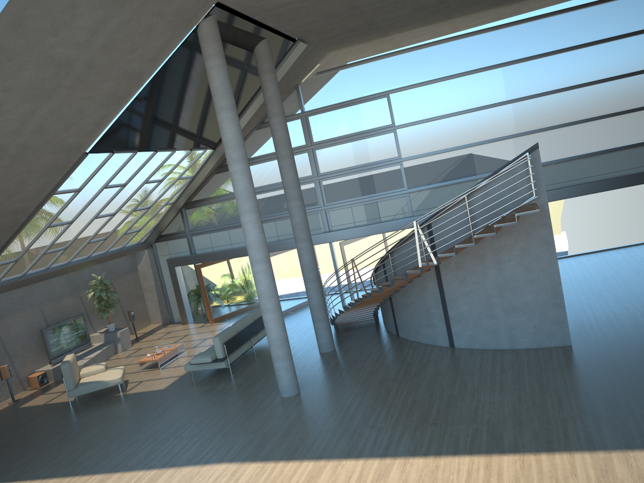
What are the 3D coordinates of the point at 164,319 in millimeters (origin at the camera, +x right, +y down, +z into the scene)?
(-5556, 2761, 19670)

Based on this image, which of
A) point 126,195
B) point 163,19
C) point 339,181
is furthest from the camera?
point 339,181

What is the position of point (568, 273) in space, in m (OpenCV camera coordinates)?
(6.53, 0.86, 14.80)

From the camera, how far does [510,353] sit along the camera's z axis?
401 inches

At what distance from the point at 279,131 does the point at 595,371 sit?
7543 mm

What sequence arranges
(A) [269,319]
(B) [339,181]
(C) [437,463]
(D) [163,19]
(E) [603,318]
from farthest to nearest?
(B) [339,181]
(E) [603,318]
(A) [269,319]
(D) [163,19]
(C) [437,463]

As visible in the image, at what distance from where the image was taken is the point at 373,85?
15.2 metres

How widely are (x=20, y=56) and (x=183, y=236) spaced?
11.2 meters

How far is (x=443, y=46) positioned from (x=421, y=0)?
9.26 ft

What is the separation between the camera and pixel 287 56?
1330cm

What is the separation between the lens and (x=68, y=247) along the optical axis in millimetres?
14207

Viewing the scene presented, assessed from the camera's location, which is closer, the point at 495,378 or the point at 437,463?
the point at 437,463

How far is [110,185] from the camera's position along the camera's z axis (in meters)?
12.8

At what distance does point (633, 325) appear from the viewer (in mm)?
10237

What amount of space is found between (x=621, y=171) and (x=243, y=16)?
1037 cm

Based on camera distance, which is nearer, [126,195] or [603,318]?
[603,318]

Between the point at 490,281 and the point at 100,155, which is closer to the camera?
the point at 490,281

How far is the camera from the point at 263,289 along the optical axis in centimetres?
1013

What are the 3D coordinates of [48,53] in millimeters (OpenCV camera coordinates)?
(-3801, -2605, 7740)

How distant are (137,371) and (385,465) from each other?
895cm

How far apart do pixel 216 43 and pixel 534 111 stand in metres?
8.88

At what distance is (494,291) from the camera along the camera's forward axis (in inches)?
405

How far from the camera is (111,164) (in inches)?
469
